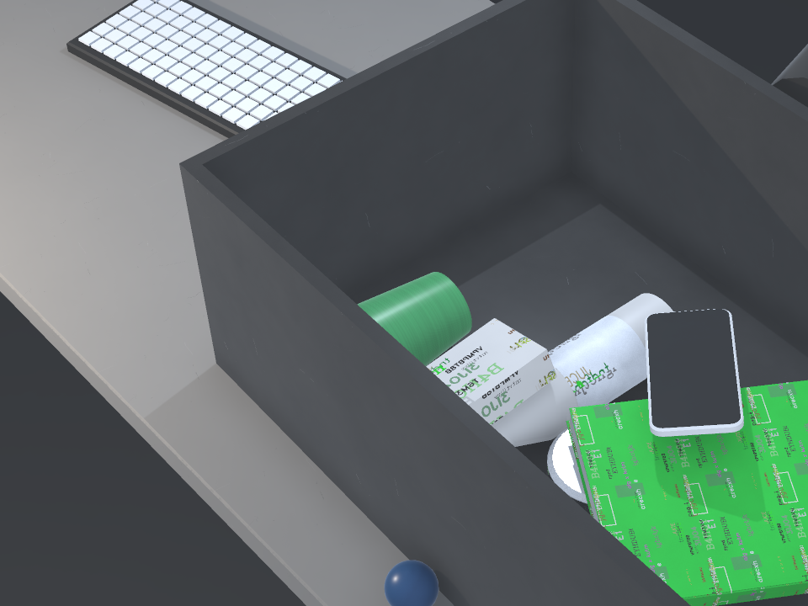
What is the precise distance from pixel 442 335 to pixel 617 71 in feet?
0.92

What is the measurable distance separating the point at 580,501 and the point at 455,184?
1.123 ft

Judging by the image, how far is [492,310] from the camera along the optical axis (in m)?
1.46

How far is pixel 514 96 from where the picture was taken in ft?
4.82

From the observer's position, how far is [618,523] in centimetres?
123.1

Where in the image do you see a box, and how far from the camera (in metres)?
[495,369], 1.297 metres

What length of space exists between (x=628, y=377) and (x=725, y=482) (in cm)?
13.3

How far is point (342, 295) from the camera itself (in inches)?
46.17

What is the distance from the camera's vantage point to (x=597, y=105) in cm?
149.8

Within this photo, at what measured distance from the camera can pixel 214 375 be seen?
1.43 metres

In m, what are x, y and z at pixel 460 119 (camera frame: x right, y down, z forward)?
(0.048, -0.155, 1.442)

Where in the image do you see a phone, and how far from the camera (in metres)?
(693, 374), 1.290 metres

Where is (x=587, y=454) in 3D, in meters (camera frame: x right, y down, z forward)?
(0.136, 0.112, 1.264)

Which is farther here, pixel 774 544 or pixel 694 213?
pixel 694 213

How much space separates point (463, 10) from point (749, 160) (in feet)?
1.67

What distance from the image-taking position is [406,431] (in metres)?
1.17

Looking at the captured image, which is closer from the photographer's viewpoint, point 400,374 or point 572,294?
point 400,374

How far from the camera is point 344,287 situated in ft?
4.82

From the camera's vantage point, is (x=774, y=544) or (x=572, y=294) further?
(x=572, y=294)
